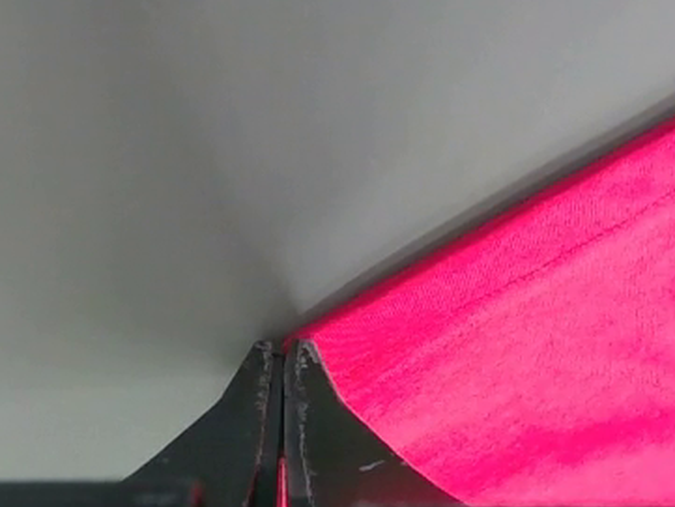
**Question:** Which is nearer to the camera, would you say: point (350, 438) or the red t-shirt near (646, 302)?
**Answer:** point (350, 438)

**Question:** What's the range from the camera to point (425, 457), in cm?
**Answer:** 17.8

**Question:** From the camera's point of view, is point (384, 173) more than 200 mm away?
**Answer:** No.

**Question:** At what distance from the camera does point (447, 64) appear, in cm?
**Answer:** 13.3

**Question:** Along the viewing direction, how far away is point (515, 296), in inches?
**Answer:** 6.3

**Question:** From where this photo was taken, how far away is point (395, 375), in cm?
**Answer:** 16.2

